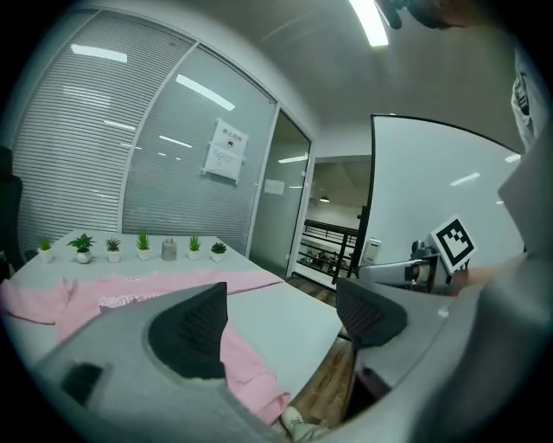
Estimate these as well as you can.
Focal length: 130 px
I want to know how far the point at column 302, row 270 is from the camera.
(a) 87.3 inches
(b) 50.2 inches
a
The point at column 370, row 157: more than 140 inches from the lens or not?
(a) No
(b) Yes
a
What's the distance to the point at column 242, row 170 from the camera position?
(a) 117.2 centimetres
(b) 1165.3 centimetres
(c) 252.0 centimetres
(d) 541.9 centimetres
a
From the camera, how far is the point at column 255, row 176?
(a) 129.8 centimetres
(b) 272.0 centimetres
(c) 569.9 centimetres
a
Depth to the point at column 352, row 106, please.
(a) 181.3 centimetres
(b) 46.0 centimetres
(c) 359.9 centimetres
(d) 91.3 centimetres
a
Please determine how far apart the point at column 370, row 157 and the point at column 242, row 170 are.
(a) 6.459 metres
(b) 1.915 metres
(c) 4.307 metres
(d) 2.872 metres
b
